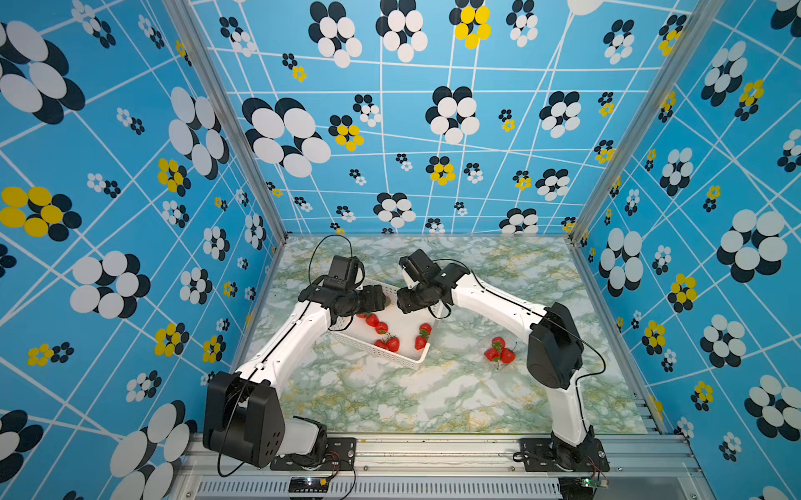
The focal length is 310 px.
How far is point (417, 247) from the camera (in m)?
1.197
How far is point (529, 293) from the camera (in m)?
1.058
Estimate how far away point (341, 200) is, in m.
1.146
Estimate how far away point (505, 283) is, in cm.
108.6
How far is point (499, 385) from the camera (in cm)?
86.0
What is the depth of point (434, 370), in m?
0.890
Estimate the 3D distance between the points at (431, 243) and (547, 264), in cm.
43.6
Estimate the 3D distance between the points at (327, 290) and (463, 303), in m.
0.277
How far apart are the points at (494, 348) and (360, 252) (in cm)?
59.7
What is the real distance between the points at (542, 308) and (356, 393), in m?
0.566
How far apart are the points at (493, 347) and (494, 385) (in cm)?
10.6
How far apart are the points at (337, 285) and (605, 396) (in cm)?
78.2
